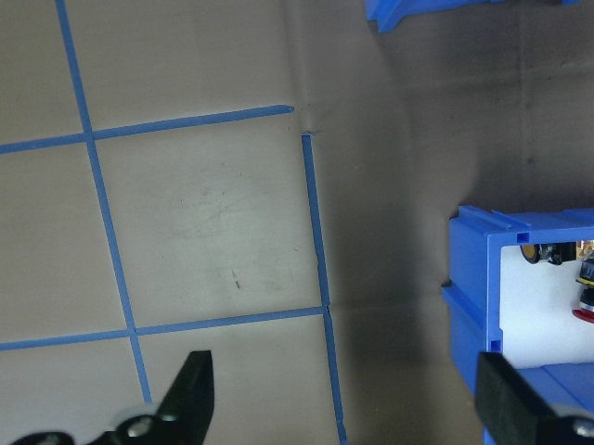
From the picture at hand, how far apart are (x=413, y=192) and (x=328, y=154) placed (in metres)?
0.11

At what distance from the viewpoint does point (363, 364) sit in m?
0.53

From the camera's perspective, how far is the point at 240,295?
0.52 m

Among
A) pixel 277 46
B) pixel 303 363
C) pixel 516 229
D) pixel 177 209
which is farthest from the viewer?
pixel 303 363

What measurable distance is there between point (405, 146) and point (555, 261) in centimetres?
19.4

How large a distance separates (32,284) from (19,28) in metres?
0.29

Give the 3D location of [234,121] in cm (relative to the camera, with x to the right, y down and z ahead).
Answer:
(-7.3, -11.2, 47.4)

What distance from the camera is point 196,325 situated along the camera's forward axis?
0.53 meters

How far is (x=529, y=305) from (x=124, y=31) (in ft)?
1.75

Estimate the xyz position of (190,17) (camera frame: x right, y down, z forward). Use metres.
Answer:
(-0.116, -0.218, 0.453)

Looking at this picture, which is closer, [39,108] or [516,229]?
[516,229]

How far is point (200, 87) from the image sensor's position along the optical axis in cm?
46.8

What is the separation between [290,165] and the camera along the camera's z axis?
482mm

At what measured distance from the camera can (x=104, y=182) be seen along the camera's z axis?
0.49m

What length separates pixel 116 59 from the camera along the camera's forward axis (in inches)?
18.26

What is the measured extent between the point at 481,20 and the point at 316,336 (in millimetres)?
395

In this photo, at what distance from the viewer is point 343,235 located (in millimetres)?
497

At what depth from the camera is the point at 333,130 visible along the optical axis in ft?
1.55

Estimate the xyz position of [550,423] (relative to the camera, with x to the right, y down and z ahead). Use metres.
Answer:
(0.060, 0.048, 0.103)

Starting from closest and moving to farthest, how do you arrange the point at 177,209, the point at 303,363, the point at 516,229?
the point at 516,229 < the point at 177,209 < the point at 303,363

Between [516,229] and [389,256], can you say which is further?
[389,256]

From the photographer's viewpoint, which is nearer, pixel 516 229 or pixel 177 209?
pixel 516 229

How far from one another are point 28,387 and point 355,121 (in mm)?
527
